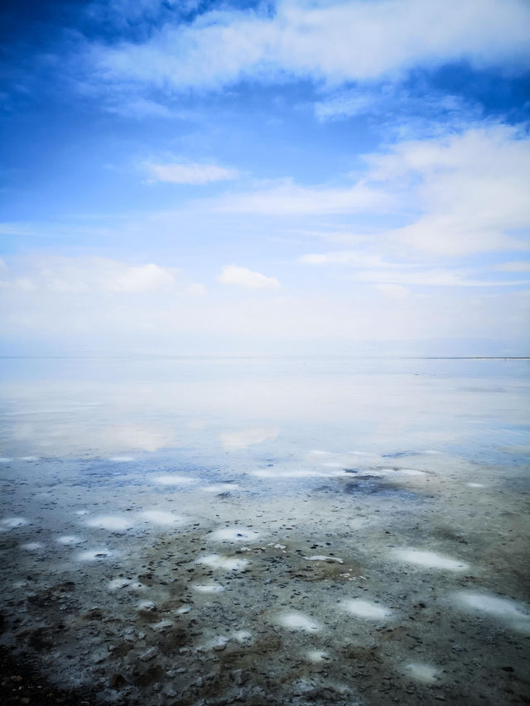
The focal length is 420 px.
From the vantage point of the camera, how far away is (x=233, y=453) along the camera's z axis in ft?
23.1

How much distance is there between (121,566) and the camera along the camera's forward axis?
10.8ft

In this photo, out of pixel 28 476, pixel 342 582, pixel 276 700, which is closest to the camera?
pixel 276 700

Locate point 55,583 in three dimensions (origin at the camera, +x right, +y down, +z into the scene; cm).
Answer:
(-150, 164, 302)

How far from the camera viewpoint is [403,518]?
4.32 metres

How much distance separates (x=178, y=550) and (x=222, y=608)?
926 millimetres

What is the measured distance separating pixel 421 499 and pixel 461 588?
6.36 feet

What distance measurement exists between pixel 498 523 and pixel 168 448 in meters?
5.10

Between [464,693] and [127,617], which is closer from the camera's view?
[464,693]

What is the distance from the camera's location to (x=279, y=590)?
2.96m

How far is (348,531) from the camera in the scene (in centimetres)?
399

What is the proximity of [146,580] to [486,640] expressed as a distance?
7.34 ft

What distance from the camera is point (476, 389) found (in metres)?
17.9

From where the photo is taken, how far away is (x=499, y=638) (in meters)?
2.46

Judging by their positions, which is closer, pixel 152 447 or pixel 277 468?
pixel 277 468

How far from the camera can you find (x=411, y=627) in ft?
8.41

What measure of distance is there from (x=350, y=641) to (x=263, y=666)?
1.78ft

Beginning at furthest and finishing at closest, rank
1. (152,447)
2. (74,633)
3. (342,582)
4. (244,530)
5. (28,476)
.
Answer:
(152,447) > (28,476) > (244,530) > (342,582) > (74,633)

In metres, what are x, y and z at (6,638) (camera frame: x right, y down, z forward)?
(-1.48, 1.64, 2.43)

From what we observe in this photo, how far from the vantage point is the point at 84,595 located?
9.45ft

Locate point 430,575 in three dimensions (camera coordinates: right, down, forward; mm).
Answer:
(1239, 1671, 3180)

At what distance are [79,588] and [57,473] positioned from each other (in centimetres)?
317

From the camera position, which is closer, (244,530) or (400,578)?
(400,578)
